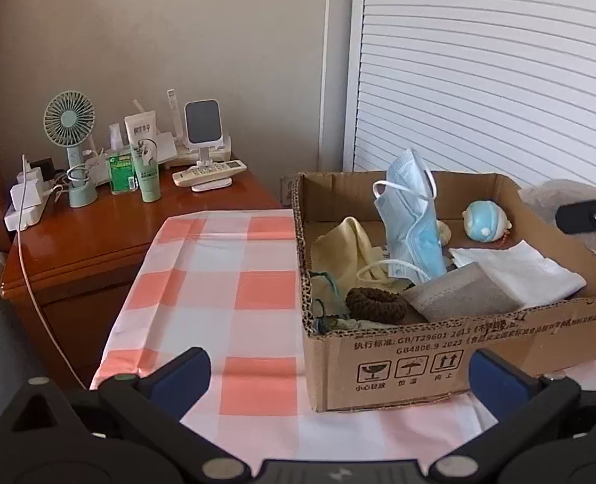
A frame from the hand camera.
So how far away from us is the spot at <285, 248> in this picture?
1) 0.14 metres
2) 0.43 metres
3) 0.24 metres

2)

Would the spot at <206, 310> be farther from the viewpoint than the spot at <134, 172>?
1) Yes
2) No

2)

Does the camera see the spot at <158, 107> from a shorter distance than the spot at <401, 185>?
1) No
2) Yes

1)

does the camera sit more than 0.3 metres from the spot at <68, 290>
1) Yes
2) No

1)

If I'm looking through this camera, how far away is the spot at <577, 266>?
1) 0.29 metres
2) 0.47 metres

1)

